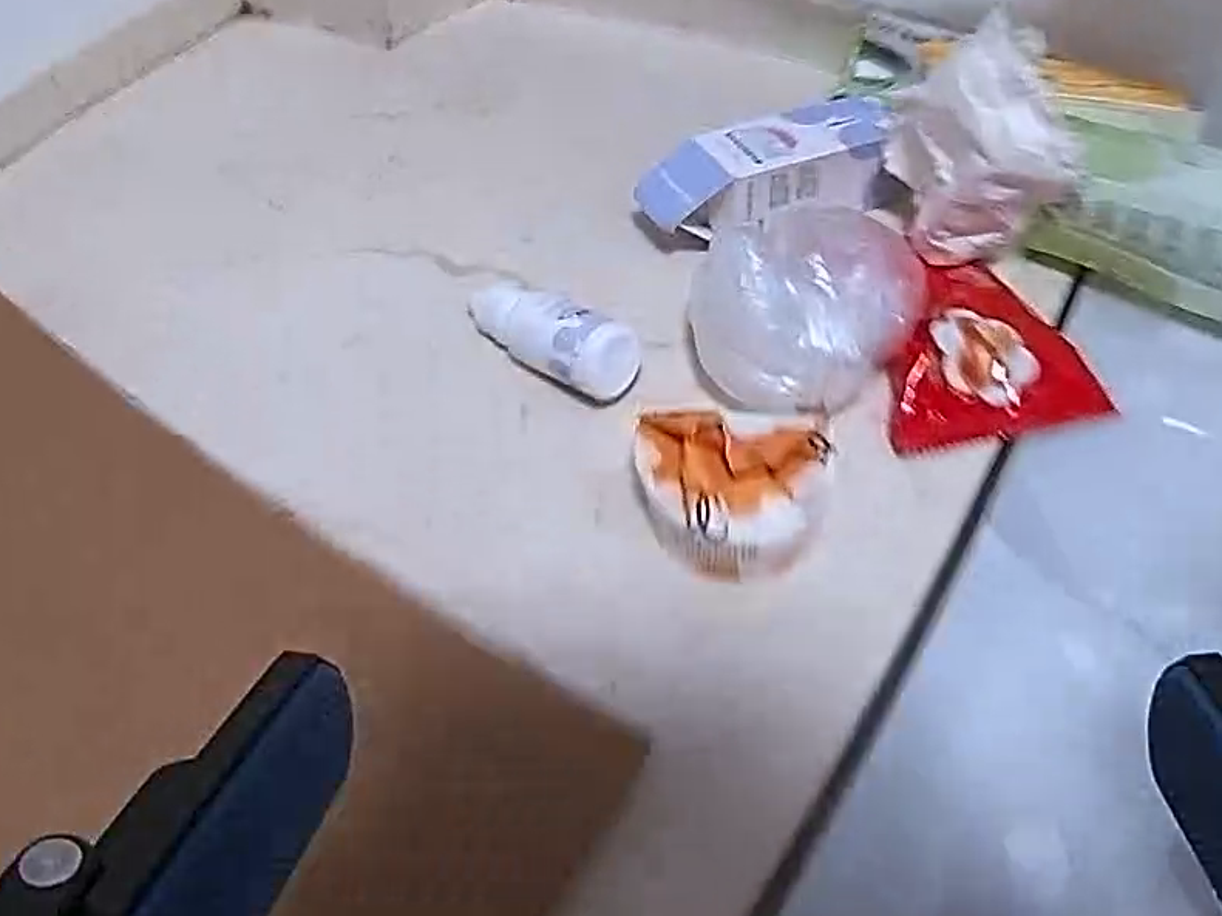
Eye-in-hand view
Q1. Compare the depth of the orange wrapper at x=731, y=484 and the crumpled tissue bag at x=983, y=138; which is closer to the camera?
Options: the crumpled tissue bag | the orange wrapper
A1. the orange wrapper

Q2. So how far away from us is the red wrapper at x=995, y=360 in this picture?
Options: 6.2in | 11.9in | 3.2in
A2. 11.9in

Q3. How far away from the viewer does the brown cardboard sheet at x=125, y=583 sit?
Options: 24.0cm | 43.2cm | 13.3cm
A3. 24.0cm

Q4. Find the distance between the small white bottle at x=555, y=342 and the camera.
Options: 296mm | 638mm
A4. 296mm

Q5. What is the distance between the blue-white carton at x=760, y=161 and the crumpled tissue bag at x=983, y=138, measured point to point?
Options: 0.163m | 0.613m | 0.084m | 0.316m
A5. 0.084m

